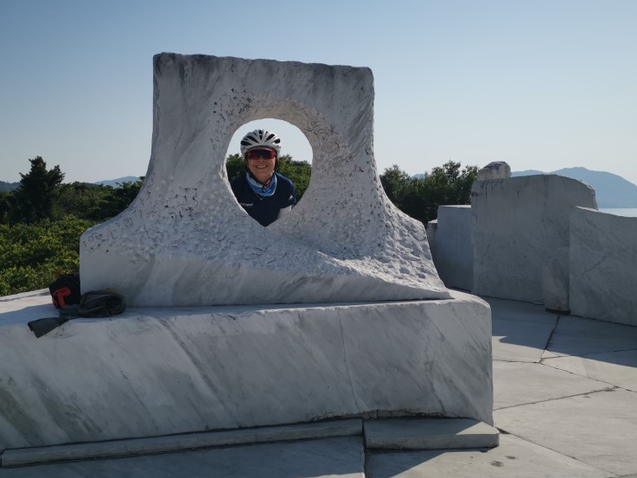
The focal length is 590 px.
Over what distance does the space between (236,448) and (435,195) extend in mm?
21698

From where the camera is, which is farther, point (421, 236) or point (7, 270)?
point (7, 270)

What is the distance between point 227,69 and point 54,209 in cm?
3334

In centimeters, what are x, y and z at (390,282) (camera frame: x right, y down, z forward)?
(42, 25, 350)

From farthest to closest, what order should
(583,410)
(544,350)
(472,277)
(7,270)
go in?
(7,270), (472,277), (544,350), (583,410)

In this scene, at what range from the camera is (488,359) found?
11.2 feet

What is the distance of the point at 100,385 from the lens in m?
2.99

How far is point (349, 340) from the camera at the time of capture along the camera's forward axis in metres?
3.27

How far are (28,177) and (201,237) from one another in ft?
109

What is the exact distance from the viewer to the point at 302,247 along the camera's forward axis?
3611 mm

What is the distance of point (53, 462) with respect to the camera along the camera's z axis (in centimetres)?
286

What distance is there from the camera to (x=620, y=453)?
3.07m

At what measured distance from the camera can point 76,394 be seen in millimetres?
2966

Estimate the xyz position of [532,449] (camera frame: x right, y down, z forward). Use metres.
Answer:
(1.09, 1.07, 3.11)

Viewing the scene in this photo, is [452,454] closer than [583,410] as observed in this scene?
Yes

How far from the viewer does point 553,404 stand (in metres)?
3.93

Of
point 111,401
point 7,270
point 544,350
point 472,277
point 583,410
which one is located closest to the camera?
point 111,401

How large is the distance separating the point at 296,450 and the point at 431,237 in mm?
7436

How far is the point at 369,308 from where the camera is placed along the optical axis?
3287 mm

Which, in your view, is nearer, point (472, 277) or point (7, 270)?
point (472, 277)

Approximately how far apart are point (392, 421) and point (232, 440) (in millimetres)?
892

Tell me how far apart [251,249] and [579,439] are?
6.78 feet

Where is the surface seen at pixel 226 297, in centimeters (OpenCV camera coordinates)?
(-53, 34, 339)
